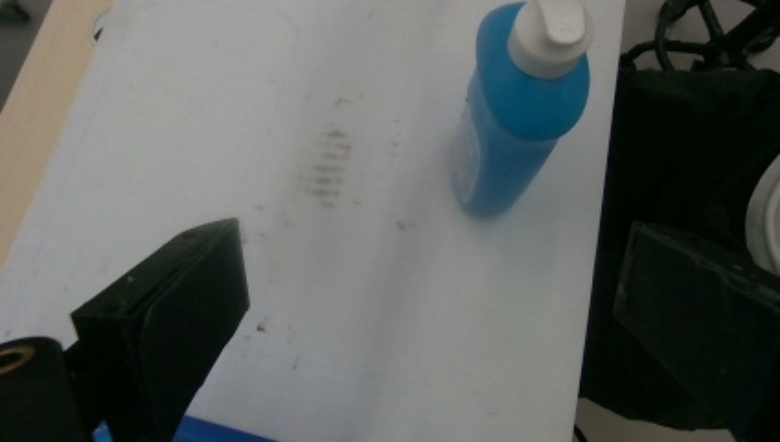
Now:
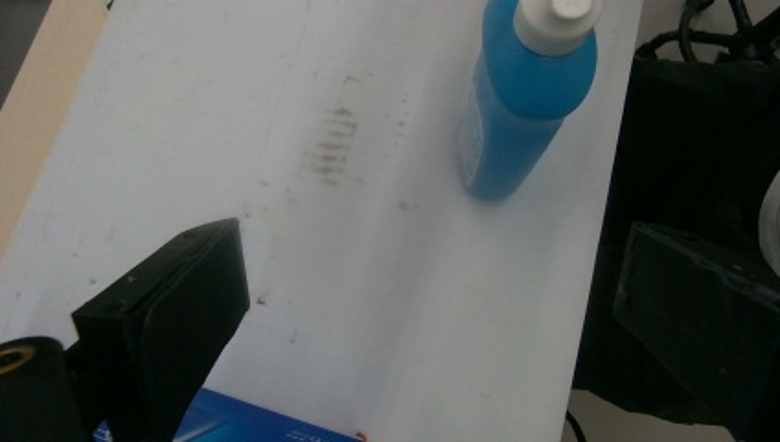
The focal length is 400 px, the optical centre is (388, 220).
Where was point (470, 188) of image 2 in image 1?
[466, 206]
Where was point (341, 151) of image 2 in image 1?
[336, 173]
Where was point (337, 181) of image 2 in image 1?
[333, 203]
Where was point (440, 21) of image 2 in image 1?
[429, 41]
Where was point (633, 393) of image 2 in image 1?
[637, 401]
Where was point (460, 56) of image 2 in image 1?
[450, 75]
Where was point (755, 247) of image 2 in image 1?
[745, 251]
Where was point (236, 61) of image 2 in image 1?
[227, 87]
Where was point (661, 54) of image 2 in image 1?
[640, 64]
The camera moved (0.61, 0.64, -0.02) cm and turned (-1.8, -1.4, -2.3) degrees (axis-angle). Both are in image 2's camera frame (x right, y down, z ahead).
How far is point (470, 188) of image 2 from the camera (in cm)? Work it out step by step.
In image 1: (466, 206)
Lens distortion: small
With the camera's turn undone = (466, 206) rotated by (1.8, 1.4, 2.3) degrees = (477, 197)
Parallax in y = 197 - 188 = 9 px, too small to triangulate
Depth by eye ≈ 32.8 cm
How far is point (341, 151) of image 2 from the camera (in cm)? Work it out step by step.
In image 1: (336, 173)
Lens distortion: small
With the camera's turn undone = (336, 173) rotated by (1.8, 1.4, 2.3) degrees = (348, 159)
Parallax in y = 159 - 151 = 8 px, too small to triangulate
Depth by eye ≈ 35.3 cm
